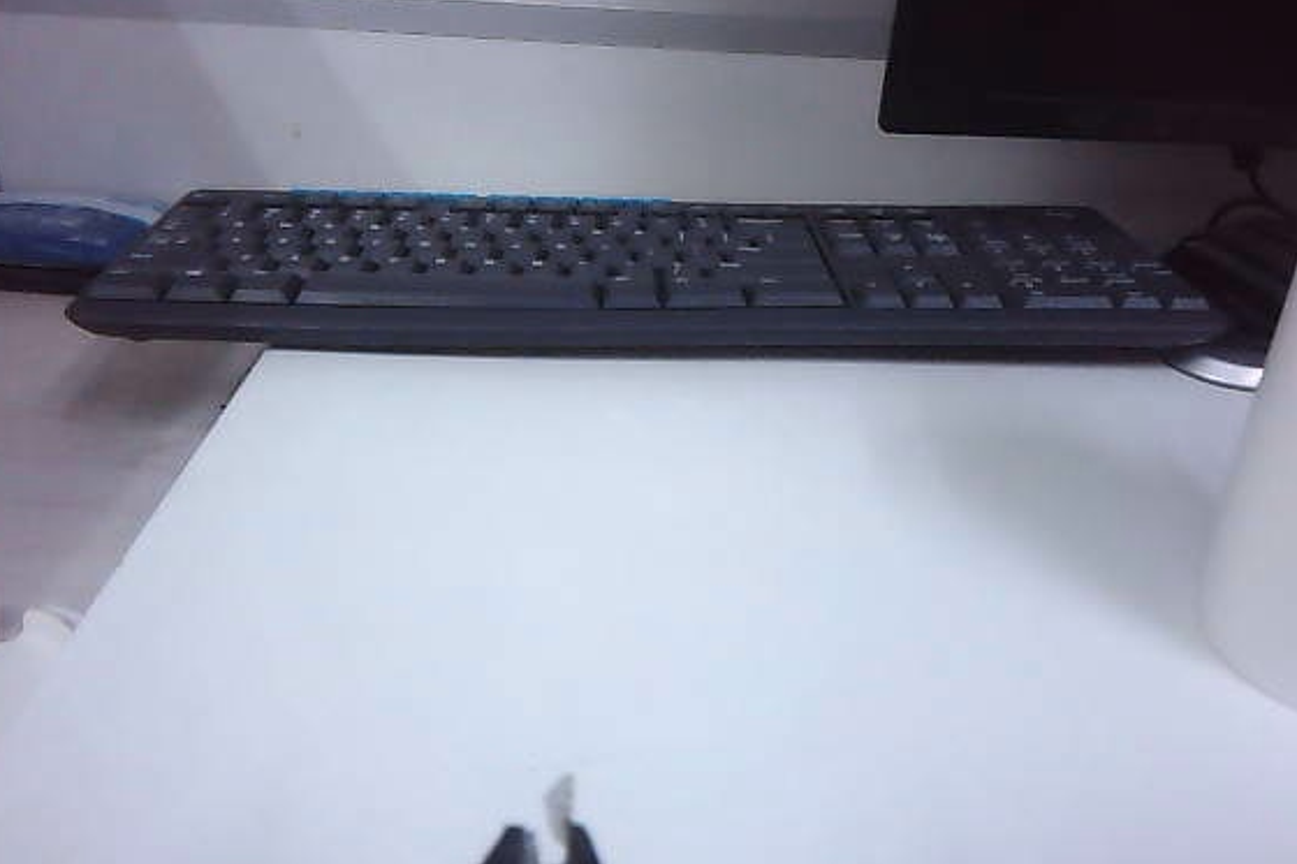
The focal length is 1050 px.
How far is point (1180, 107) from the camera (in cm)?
40.8
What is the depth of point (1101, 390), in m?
0.409
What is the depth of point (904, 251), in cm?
45.7
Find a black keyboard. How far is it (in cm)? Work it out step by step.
Position in the image: (306, 269)
Endpoints: (113, 265), (1192, 288)
Span in pixels = √((1192 - 113)² + (288 - 265)²) = 1079 px
Real span ≈ 42.9 cm
Distance from the camera = focal length · real span / span in pixels = 1050 · 42.9 / 1079 = 41.7 cm
